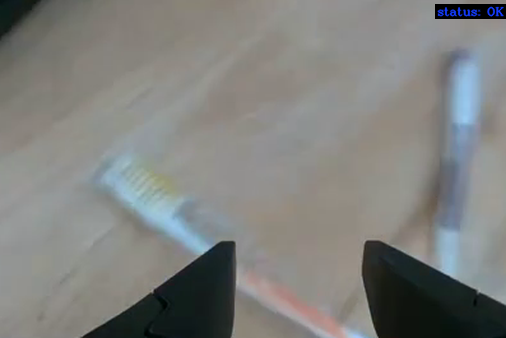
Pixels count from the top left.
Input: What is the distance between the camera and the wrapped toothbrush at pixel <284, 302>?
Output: About 17.5 cm
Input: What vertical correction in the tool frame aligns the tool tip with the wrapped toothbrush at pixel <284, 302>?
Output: Down 5.2 cm
